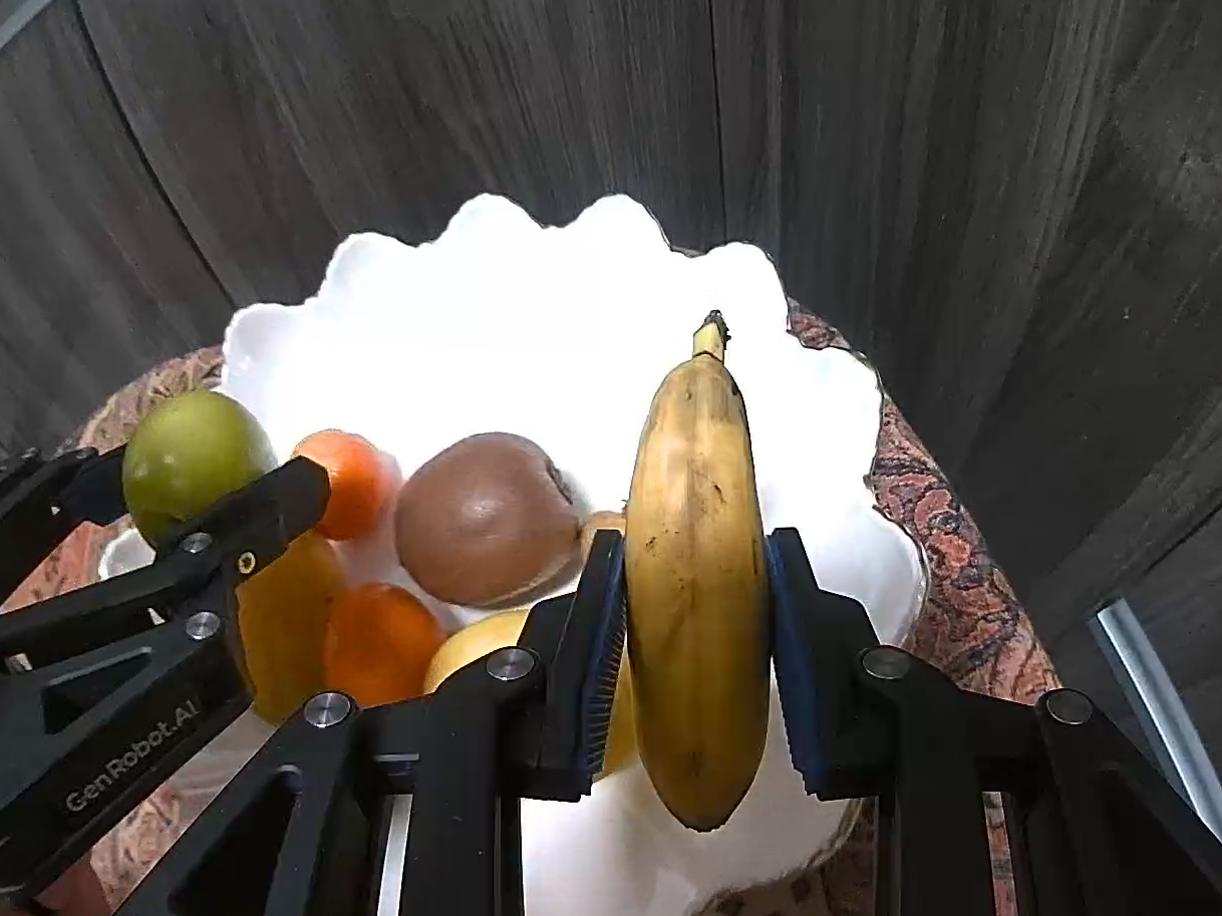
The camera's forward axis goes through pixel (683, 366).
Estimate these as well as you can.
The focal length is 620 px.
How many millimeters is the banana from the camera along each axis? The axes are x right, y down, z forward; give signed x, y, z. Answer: (0, 24, 103)
